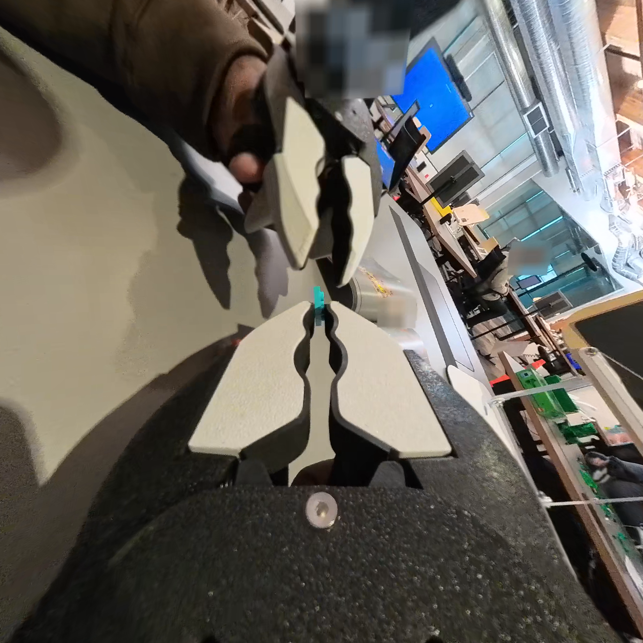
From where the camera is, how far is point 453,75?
15.548 ft

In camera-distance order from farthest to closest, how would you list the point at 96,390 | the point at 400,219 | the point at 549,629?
the point at 400,219
the point at 96,390
the point at 549,629

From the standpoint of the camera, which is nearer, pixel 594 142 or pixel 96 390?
pixel 96 390

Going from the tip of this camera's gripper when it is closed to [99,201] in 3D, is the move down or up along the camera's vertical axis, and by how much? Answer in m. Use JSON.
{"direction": "up", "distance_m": 0.063}

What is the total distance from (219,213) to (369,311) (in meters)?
0.169

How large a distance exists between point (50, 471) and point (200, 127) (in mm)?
227

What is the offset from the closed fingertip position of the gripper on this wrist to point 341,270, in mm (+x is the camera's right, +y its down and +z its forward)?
(12, -21, 11)

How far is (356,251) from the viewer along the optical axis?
0.156 metres

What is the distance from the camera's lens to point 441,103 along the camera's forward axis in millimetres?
4896

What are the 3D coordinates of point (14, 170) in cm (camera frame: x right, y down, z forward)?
(-15.6, -7.7, 13.7)

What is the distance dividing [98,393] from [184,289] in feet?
0.246

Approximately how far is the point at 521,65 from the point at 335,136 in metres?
7.201

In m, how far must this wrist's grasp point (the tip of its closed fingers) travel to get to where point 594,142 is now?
6.680

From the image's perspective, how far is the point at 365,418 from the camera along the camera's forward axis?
0.072 m

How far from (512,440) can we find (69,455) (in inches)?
22.71

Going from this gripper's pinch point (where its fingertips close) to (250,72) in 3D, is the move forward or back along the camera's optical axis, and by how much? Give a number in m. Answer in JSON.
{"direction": "forward", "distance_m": 0.038}

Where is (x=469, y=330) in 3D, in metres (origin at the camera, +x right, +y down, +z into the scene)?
(2.204, 0.132, 4.013)

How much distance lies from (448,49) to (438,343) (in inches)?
271.92

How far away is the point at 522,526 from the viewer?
0.171 ft

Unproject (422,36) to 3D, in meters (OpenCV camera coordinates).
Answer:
(1.674, -4.734, 4.473)

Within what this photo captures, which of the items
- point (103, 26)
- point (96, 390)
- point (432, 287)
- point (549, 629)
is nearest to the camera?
point (549, 629)

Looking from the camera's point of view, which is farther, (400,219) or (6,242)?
(400,219)

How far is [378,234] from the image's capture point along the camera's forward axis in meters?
0.514

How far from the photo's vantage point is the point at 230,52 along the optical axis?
7.09 inches

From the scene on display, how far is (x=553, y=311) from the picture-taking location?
327.5 cm

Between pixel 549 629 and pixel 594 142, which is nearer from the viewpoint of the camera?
pixel 549 629

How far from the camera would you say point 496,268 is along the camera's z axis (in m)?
3.245
